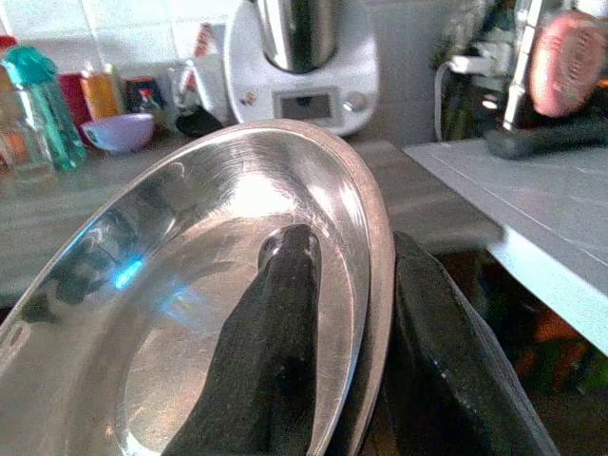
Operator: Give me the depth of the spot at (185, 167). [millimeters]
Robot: 179
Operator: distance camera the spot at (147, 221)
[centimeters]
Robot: 18.9
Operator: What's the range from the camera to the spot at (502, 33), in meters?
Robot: 0.712
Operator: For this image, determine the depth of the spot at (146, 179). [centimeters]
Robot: 18.4
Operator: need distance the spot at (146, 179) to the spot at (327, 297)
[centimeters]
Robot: 11.5
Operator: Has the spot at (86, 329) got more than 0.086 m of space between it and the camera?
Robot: yes
